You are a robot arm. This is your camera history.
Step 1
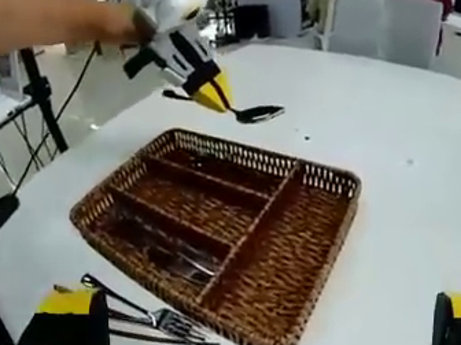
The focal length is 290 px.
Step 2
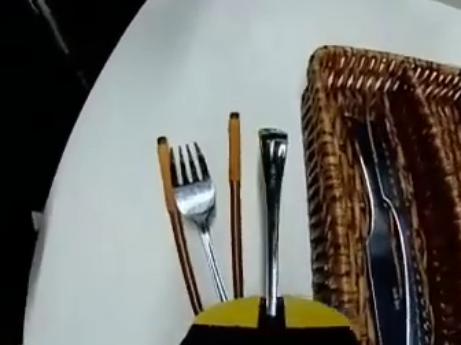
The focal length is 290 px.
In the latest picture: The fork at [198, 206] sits 19.4 cm from the camera.
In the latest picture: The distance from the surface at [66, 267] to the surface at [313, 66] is 22.8 cm.
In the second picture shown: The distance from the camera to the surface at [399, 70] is 20.6 cm.
